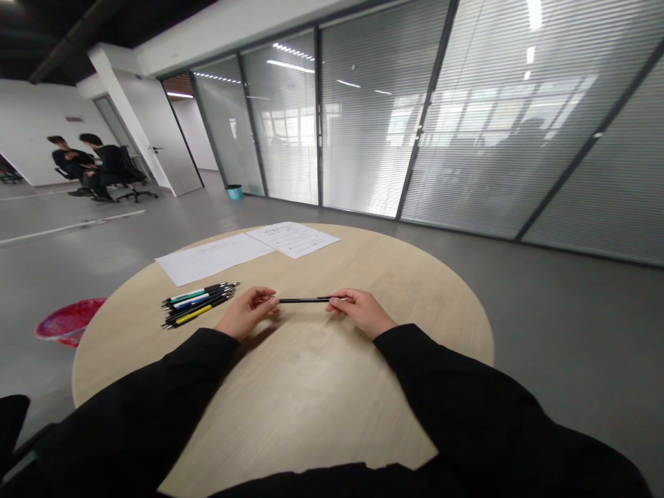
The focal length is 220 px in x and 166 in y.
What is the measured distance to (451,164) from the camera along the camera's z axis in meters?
4.692

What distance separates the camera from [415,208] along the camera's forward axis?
114.56 inches

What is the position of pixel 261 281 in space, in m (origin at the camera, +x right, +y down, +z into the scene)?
(-0.181, 0.111, 0.551)

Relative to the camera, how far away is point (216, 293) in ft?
1.610

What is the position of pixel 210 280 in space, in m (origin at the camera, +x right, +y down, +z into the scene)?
(-0.317, 0.109, 0.548)

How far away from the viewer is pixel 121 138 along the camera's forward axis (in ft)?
18.252

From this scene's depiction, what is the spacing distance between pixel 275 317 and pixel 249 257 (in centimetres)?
29.7

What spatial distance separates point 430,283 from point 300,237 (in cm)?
44.8

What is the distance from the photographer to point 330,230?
864mm

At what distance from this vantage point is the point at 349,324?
43.9 centimetres

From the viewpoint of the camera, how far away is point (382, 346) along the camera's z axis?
36.3cm

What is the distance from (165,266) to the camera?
593 mm

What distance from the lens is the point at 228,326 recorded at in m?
0.342

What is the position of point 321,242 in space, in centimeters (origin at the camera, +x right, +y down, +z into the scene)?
(-4.0, -2.9, 75.3)
